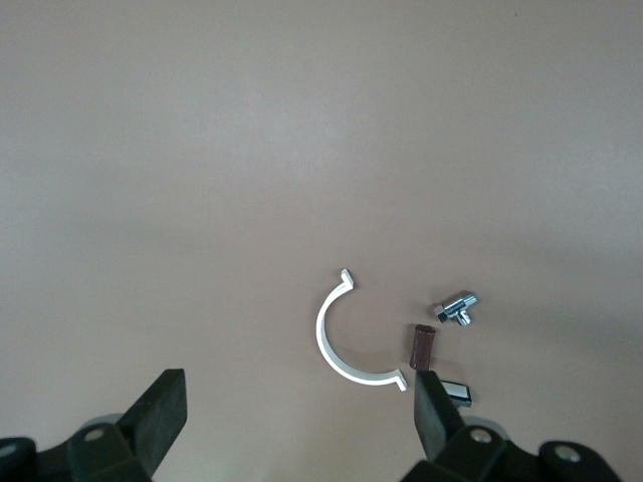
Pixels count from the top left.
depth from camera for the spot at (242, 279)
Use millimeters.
626
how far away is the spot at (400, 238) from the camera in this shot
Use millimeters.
566
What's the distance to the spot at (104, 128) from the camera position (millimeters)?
629
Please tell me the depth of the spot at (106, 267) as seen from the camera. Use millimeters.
672
